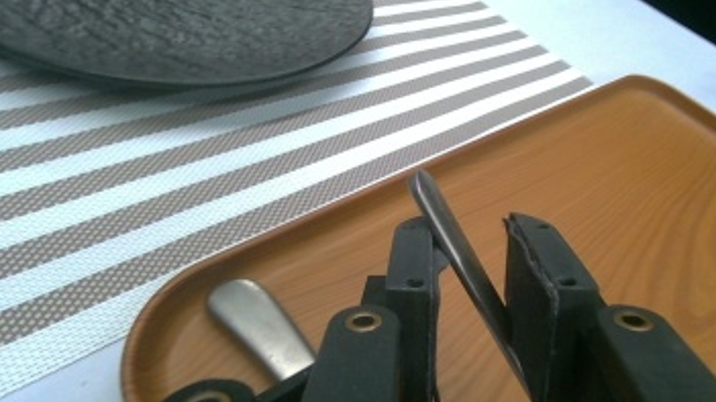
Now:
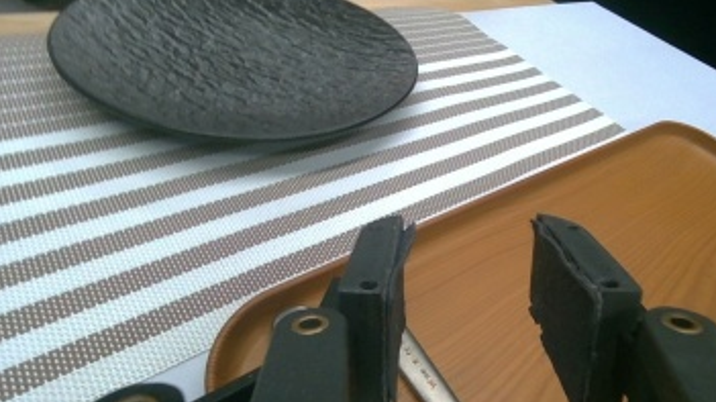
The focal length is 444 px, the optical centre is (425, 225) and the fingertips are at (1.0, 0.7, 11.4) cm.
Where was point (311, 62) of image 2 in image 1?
out of view
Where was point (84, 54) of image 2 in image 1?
out of view
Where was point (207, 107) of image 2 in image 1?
[119, 45]
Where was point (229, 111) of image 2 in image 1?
[149, 52]
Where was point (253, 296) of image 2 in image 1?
[183, 270]
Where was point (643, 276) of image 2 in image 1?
[616, 236]
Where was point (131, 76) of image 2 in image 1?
[17, 4]
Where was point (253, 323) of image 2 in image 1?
[183, 302]
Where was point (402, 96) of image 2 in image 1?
[356, 40]
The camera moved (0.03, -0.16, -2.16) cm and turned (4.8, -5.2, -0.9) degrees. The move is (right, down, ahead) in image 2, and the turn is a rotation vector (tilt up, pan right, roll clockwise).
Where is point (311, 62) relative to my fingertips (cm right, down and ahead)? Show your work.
Match in image 1: out of view, so can't triangulate
Depth by eye ~ 29.8 cm
Right of the camera = (x - centre x) * depth / focal length = (311 - 425) * 29.8 / 444 = -7.7 cm
Down from the camera = (y - centre y) * depth / focal length = (62 - 225) * 29.8 / 444 = -10.9 cm
Offset = (right, down, depth) - fingertips = (-7.7, -10.9, 29.8) - (1.0, 0.7, 11.4) = (-8.7, -11.6, 18.4) cm
Between the fingers? no
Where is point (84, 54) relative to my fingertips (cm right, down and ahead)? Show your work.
Match in image 1: out of view, so can't triangulate
Depth by eye ~ 23.5 cm
Right of the camera ~ -18.3 cm
Down from the camera ~ -9.2 cm
Offset = (right, down, depth) - fingertips = (-18.3, -9.2, 23.5) - (1.0, 0.7, 11.4) = (-19.3, -9.9, 12.1) cm
Between the fingers? no
